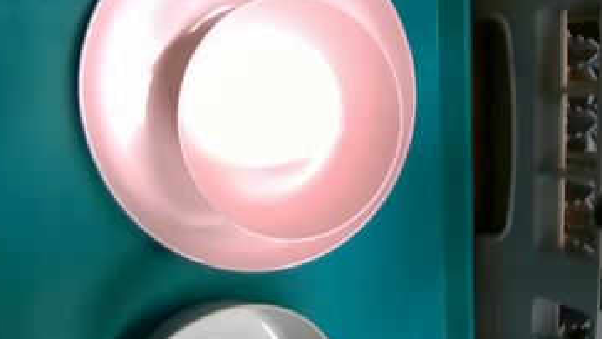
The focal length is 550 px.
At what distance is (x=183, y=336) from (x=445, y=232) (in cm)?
18.9

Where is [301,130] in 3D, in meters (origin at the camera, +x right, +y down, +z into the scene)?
(0.001, -0.022, 0.319)

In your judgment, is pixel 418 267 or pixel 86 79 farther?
pixel 418 267

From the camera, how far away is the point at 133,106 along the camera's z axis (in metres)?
0.28

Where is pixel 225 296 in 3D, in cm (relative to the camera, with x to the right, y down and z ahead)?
(-4.2, 7.3, 31.4)

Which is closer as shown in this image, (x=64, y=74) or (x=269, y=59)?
(x=64, y=74)

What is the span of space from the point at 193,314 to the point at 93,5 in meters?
0.16

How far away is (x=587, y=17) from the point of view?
30.8 centimetres

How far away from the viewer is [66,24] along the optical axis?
0.27m

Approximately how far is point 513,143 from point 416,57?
87mm

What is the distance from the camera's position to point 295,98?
12.38 inches

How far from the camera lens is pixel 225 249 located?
0.29 meters

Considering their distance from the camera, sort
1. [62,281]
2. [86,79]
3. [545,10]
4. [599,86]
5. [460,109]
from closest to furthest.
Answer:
[86,79] < [62,281] < [599,86] < [545,10] < [460,109]

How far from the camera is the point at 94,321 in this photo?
0.29 metres

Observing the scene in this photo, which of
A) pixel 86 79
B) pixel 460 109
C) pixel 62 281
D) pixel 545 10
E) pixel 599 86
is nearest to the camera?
pixel 86 79

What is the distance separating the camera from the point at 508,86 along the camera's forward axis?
355 millimetres

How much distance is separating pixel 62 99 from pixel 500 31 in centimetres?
26.6

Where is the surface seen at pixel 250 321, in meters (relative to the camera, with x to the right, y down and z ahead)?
(-0.028, 0.087, 0.313)

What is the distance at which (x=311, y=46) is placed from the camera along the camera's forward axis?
0.30 meters

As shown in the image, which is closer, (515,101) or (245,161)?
(245,161)

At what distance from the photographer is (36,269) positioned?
27.3cm

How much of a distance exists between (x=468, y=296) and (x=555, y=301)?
6.2 centimetres

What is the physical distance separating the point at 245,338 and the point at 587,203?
224 millimetres
